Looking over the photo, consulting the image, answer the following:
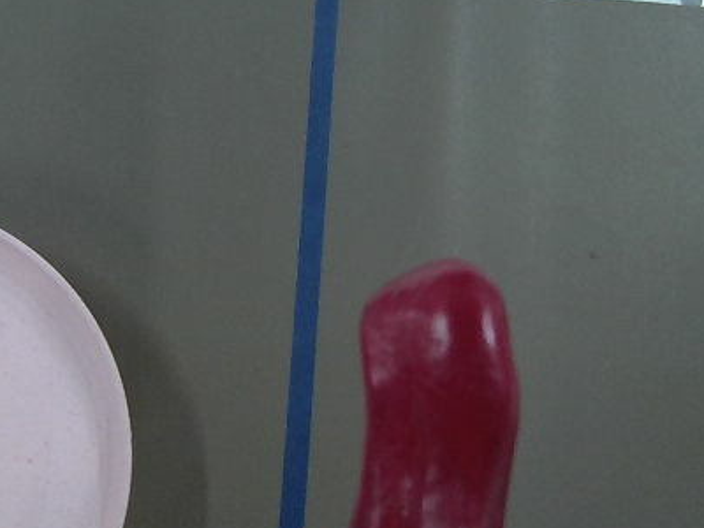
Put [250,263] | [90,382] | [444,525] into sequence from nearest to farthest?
1. [444,525]
2. [90,382]
3. [250,263]

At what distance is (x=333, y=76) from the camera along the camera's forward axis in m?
0.359

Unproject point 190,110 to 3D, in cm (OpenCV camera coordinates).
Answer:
(-7.0, -6.7, 35.5)

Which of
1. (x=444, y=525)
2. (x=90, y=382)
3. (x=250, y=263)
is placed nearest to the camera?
(x=444, y=525)

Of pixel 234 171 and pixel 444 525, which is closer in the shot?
pixel 444 525

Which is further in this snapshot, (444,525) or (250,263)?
(250,263)

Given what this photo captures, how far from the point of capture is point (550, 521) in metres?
0.333

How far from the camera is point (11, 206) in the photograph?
346mm

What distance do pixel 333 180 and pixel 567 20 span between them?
5.01 inches

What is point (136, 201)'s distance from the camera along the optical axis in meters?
0.348

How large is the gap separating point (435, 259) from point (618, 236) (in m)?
0.080

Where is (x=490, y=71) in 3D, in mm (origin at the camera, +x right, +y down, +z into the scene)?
(61, -85, 361)

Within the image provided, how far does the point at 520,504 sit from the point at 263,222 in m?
0.158

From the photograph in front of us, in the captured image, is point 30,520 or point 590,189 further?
point 590,189

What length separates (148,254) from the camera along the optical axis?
344 mm

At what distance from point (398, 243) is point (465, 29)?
0.101 m

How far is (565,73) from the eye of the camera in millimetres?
362

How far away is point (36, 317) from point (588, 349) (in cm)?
22.9

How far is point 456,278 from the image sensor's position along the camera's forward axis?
0.159m

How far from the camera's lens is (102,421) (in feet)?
1.049

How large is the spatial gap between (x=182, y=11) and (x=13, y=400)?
181mm

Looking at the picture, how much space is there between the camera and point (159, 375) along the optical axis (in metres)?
0.337

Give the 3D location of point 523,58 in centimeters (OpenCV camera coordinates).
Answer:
(7.6, -9.0, 36.2)
